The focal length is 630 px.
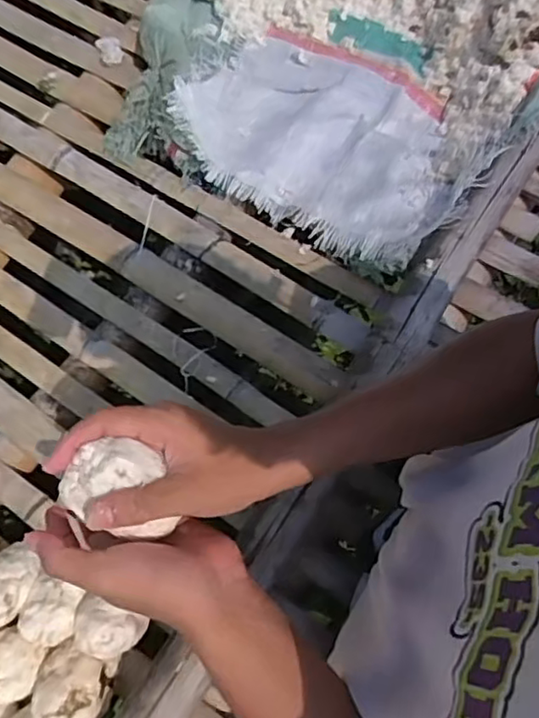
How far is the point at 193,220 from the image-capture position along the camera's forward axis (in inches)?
32.99

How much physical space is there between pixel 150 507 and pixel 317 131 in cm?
63.2

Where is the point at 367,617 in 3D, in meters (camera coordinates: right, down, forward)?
(0.071, 0.189, 0.451)

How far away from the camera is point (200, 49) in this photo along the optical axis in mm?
922

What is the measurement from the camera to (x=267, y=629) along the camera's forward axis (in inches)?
15.27

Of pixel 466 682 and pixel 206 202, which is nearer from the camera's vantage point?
pixel 466 682

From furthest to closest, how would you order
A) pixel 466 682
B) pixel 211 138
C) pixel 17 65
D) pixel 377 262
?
pixel 17 65 → pixel 211 138 → pixel 377 262 → pixel 466 682

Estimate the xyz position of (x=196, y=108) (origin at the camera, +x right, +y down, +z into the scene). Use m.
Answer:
(-0.096, -0.332, 0.853)

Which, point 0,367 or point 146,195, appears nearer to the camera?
point 0,367

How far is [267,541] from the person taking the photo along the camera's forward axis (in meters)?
0.583

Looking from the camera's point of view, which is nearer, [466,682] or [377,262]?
[466,682]

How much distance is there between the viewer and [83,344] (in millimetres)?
774

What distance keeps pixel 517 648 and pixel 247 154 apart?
72.1 cm

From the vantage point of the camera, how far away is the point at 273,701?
1.232ft

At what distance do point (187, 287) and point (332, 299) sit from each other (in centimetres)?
18.1

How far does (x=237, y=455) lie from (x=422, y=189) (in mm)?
498

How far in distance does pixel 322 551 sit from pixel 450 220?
38.4cm

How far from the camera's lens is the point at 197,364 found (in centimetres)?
75.0

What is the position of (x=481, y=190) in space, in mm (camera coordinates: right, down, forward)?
(242, -191, 712)

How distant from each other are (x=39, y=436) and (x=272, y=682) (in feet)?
1.491

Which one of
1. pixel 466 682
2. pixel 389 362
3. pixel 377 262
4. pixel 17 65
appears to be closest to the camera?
pixel 466 682

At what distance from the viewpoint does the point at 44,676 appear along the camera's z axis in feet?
1.887

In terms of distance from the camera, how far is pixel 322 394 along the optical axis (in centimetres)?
72.0
